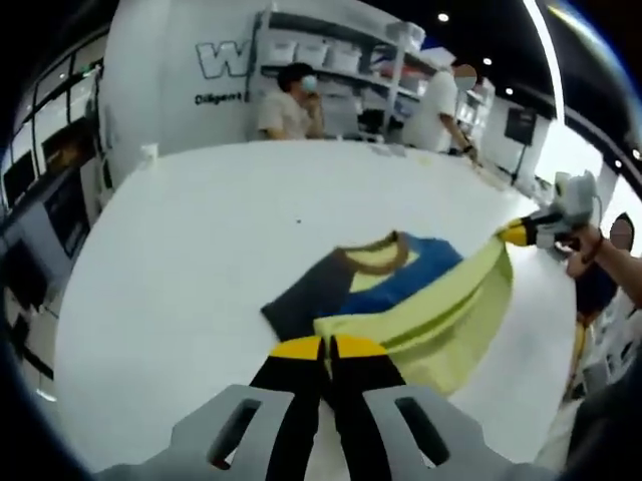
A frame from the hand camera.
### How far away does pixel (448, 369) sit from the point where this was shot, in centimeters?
16.2

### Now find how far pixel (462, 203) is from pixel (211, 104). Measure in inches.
94.8

